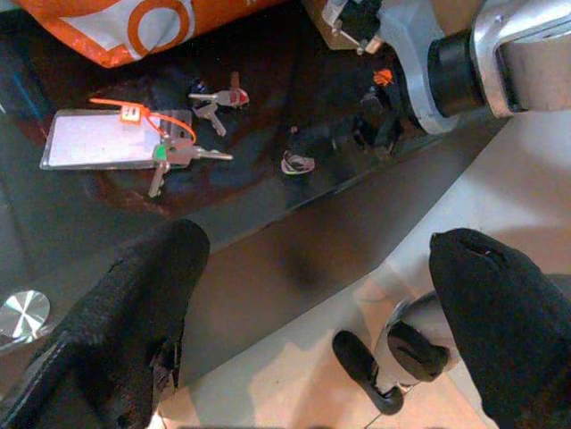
What's the depth to the spot at <307, 323>? Answer: about 81 centimeters
Can you estimate how far the spot at <422, 121> is from the spot at <405, 165>? Answer: about 12 centimeters
the camera and the spot at <422, 121> less than 50 centimeters apart? Return a boolean. Answer: true
I need the actual distance from the spot at <525, 286> to the spot at <307, 323>, not the on-screen one. Answer: about 77 centimeters
Measure how far the spot at <134, 388> and the spot at <268, 129> are from each other. Answer: about 27 centimeters
Say the depth of the spot at <268, 129>. Answer: about 32 centimeters
depth from camera for the spot at <405, 165> Answer: about 34 centimeters
depth check: the spot at <348, 290> vs the spot at <525, 286>, which is farther Answer: the spot at <348, 290>
